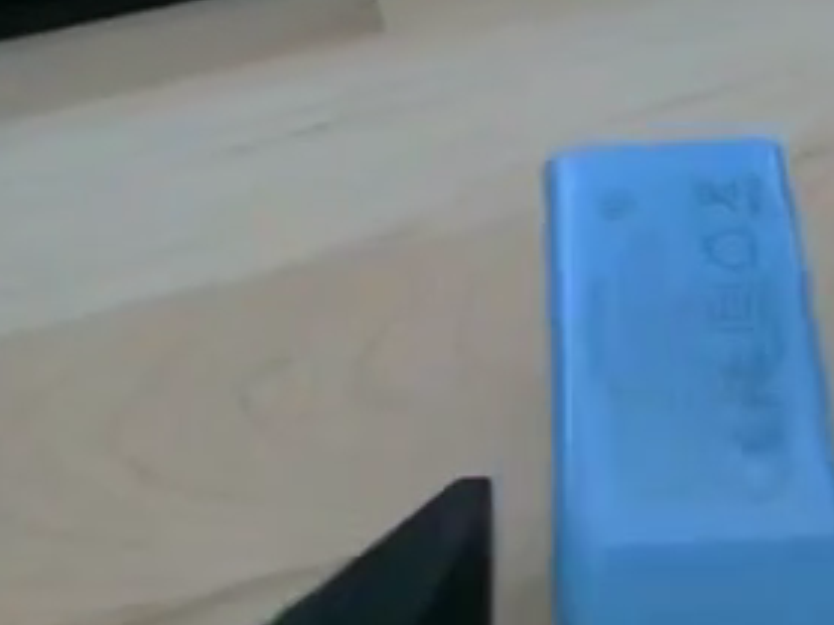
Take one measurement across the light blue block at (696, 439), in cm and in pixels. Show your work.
Physical span ≈ 2.5 cm
Edges: (554, 446), (831, 433)
Apparent span = sqrt((831 - 554)^2 + (446 - 433)^2) = 277 px
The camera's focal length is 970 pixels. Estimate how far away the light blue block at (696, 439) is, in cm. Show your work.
Depth = focal length * physical span / apparent span = 970 * 2.5 / 277 = 8.8 cm
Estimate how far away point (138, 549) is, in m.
0.136
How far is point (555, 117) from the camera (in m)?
0.168
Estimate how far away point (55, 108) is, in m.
0.177
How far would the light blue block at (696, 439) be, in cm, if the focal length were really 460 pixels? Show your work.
Depth = focal length * physical span / apparent span = 460 * 2.5 / 277 = 4.2 cm
